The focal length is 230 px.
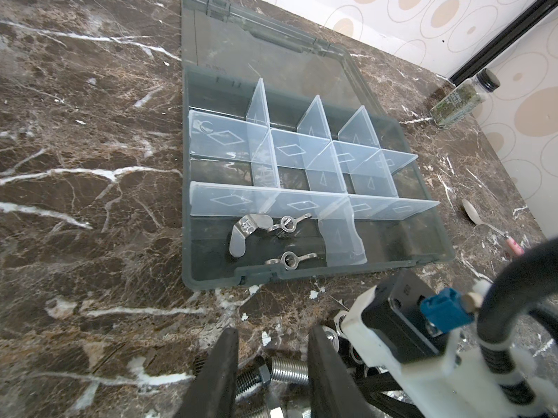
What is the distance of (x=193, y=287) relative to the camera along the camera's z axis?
0.502ft

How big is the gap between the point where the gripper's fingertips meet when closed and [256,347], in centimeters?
12.0

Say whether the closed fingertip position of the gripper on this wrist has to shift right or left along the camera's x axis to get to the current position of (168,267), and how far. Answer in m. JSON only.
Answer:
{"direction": "left", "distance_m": 0.089}

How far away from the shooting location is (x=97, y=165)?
0.660ft

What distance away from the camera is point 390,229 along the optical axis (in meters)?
0.32

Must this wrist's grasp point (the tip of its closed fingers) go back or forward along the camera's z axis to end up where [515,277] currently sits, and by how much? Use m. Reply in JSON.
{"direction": "back", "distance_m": 0.018}

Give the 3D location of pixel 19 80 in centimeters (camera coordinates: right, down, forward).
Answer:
(-23.0, -10.6, 20.1)

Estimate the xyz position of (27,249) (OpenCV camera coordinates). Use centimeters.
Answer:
(-17.7, 2.7, 16.0)

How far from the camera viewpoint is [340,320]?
22.8 cm

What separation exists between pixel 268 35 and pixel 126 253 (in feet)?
1.23

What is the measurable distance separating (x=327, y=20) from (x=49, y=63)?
52.1cm

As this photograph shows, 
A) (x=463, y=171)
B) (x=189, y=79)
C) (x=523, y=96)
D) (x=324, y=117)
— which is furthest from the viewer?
(x=523, y=96)

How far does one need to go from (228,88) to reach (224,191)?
0.428 ft

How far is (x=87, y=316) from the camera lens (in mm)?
160

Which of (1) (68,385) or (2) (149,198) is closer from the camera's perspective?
(1) (68,385)

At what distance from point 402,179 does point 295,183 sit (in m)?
0.16

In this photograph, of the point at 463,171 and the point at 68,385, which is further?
the point at 463,171

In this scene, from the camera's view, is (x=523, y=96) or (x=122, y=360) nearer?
(x=122, y=360)

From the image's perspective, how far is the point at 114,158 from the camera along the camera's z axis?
21.0cm

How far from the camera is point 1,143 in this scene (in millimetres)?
178

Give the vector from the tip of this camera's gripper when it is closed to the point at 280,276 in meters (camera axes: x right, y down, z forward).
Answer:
(0.004, -0.002, 0.086)

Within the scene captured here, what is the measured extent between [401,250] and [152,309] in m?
0.29

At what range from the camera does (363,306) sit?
13.4 centimetres

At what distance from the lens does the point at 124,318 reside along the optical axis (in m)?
0.17

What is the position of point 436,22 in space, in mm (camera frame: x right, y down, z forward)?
(382, -423, 577)

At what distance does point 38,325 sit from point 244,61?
347 mm

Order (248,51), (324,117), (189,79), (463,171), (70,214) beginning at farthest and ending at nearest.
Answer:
(463,171) > (248,51) > (324,117) > (189,79) > (70,214)
